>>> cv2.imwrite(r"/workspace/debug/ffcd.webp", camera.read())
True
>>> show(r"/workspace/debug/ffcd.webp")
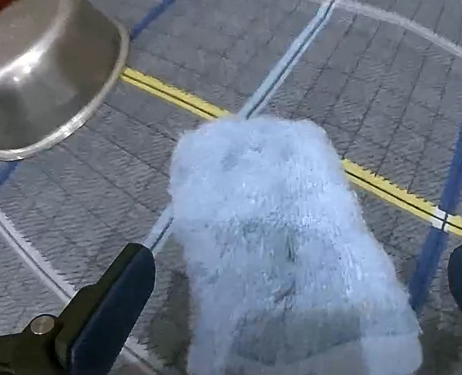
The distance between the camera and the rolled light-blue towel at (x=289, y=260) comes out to 0.106 meters.
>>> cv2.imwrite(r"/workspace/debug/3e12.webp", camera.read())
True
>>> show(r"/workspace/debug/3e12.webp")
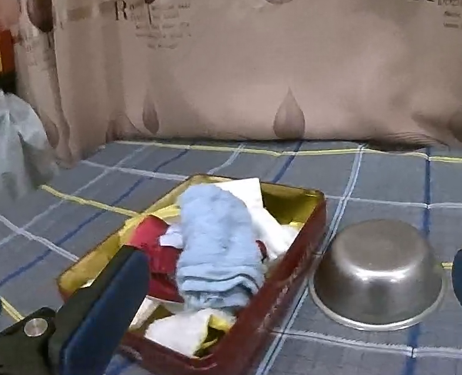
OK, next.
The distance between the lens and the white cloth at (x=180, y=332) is 0.237 meters.
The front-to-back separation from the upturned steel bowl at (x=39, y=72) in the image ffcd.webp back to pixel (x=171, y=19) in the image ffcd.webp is 0.050 meters.
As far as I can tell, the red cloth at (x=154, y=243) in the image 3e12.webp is 0.298 meters from the camera.
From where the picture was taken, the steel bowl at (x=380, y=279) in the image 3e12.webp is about 0.262 meters away.
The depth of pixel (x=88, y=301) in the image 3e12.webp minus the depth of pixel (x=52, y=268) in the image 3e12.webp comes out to -0.309 meters.
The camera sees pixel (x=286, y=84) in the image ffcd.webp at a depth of 0.180 meters.
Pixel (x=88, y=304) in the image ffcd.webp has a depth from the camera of 0.083 meters.
